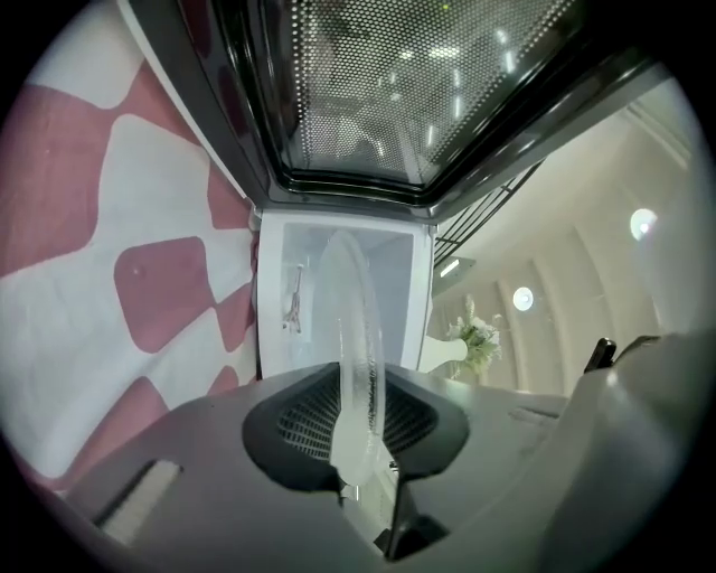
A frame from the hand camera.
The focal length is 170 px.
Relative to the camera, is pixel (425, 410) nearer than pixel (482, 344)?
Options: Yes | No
Yes
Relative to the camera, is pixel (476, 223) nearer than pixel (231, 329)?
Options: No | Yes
No
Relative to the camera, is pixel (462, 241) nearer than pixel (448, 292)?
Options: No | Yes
Yes
